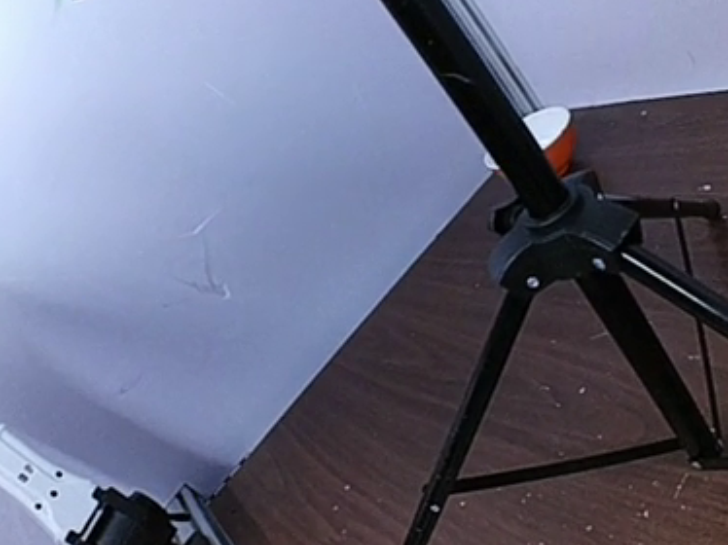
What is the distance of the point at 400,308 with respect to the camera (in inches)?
30.21

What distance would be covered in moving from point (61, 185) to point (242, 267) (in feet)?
0.791

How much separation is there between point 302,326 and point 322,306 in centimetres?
3.6

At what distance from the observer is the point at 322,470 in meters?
0.629

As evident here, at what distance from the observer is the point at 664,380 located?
0.306 m

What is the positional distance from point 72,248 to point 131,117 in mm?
162

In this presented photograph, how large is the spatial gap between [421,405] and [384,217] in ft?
1.141

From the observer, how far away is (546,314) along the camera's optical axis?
57.7 cm

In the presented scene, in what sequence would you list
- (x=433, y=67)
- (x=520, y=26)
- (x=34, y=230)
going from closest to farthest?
1. (x=433, y=67)
2. (x=34, y=230)
3. (x=520, y=26)

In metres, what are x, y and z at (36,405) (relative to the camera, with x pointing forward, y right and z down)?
(0.699, -0.386, 0.152)

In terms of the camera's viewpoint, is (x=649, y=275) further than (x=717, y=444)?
No

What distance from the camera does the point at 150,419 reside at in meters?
0.763

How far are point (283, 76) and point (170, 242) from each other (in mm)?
247

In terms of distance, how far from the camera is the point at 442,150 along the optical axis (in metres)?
0.921

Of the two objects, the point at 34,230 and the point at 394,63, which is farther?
the point at 394,63

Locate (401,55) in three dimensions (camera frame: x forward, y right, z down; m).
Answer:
(0.878, 0.047, -0.299)

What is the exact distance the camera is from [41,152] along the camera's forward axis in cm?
68.3

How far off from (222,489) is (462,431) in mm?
494

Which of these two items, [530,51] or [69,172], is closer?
[69,172]

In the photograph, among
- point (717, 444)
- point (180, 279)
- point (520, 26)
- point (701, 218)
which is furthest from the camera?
point (520, 26)

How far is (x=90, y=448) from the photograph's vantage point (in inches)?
28.79

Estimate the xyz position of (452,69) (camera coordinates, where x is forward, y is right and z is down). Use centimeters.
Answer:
(23.3, 3.1, -7.5)

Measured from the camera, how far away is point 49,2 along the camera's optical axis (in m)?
0.664
